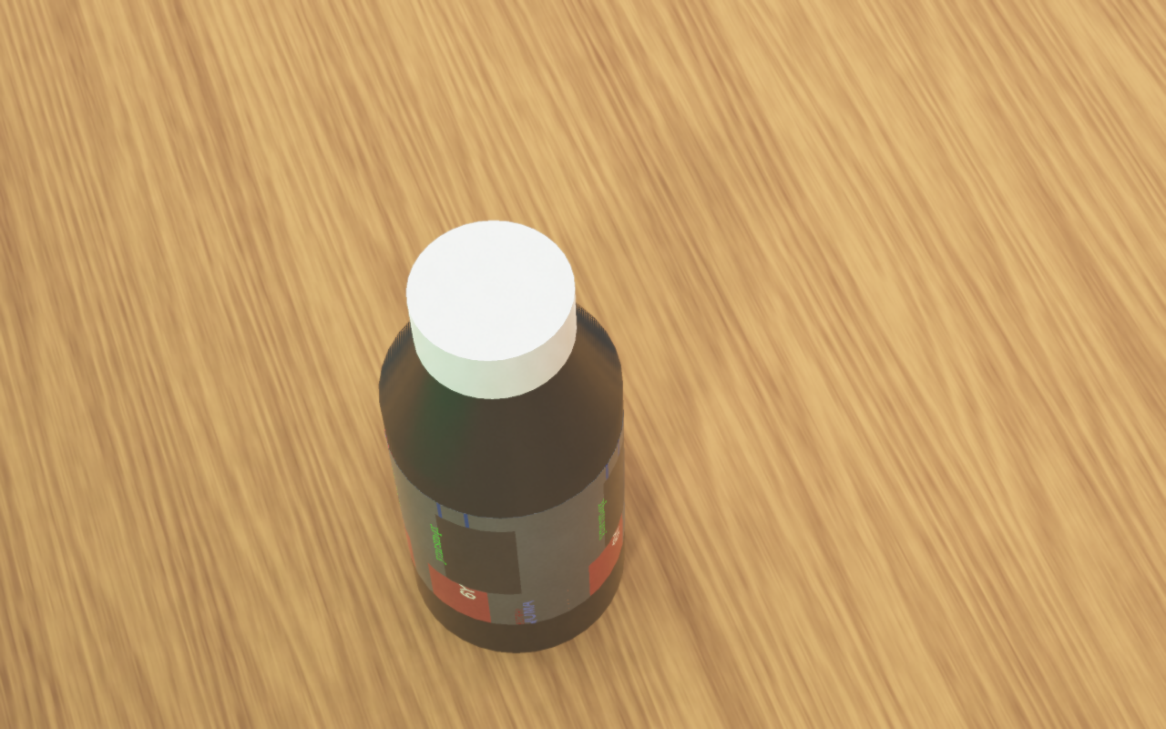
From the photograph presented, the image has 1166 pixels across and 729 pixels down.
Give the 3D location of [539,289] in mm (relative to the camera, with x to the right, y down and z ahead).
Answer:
(-8, -13, 367)

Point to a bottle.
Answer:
(506, 441)

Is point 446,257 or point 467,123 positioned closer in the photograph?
point 446,257

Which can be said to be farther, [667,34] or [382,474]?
[667,34]

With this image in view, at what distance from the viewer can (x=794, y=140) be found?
20.35 inches

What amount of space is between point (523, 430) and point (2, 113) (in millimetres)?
218

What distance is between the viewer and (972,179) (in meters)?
0.509

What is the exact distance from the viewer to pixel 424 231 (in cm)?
50.5

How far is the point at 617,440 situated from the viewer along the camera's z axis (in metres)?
0.398

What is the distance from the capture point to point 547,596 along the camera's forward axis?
424 mm

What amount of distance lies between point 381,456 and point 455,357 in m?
0.116

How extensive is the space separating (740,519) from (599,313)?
64 millimetres

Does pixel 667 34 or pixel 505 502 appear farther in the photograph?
pixel 667 34

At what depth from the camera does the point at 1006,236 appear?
0.500 m

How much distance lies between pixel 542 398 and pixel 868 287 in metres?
0.143

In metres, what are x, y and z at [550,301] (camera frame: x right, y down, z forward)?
(-0.006, -0.011, 0.366)

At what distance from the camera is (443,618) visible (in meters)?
0.445

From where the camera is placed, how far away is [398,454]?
0.392m
